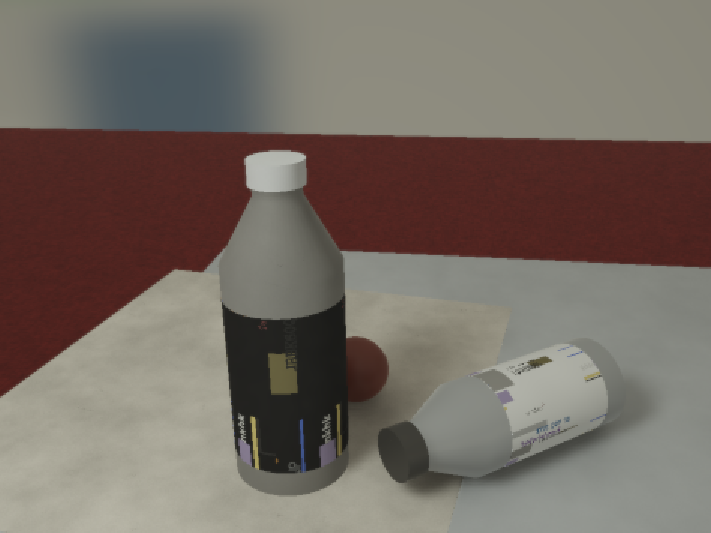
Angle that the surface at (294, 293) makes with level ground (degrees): 90
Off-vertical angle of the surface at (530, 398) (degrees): 46
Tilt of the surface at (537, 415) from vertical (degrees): 25
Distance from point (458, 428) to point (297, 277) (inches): 4.7
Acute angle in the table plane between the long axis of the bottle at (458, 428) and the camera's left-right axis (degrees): 30
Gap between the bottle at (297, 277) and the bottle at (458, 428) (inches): 0.8
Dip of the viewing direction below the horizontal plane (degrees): 22
